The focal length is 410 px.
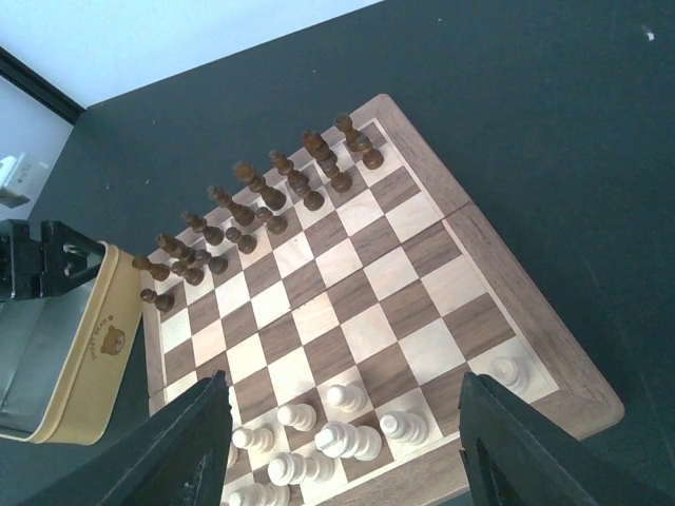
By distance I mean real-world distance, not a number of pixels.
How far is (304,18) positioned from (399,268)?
0.41m

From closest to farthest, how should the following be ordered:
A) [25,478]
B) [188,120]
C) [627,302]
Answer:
[627,302] → [25,478] → [188,120]

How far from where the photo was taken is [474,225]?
0.26 metres

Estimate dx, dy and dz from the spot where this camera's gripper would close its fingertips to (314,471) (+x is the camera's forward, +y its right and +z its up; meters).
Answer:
(0.133, -0.013, -0.088)

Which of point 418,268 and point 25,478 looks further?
point 25,478

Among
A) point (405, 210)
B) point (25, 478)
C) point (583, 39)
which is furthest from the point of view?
point (25, 478)

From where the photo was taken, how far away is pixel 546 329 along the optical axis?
8.60 inches

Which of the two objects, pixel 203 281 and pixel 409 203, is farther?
pixel 203 281

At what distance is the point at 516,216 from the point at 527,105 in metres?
0.10

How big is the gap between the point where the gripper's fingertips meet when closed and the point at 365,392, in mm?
164

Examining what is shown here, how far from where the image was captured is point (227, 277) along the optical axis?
1.132 feet

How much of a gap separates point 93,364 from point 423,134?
1.134ft

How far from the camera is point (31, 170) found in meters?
0.37

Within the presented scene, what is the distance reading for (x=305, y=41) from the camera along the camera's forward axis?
1.595 ft

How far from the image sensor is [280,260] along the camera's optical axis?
1.067ft

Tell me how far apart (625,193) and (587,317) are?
0.274 ft

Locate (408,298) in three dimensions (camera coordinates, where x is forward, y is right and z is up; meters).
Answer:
(0.262, 0.048, -0.028)

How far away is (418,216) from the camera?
284 mm

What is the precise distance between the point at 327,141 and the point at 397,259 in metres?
0.14

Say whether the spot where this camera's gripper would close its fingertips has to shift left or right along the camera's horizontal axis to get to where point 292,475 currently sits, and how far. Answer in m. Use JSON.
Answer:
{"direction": "left", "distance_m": 0.023}

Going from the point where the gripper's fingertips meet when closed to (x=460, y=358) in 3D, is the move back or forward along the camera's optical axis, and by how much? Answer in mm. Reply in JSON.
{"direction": "forward", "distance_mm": 138}

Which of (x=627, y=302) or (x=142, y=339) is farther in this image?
(x=142, y=339)

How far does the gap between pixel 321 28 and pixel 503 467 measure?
0.51m

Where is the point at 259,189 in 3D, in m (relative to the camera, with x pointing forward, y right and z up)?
(0.330, -0.058, 0.052)

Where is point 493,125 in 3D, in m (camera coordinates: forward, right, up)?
(0.316, 0.123, 0.099)

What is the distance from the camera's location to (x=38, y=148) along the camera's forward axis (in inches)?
28.59

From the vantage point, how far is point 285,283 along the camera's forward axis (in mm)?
313
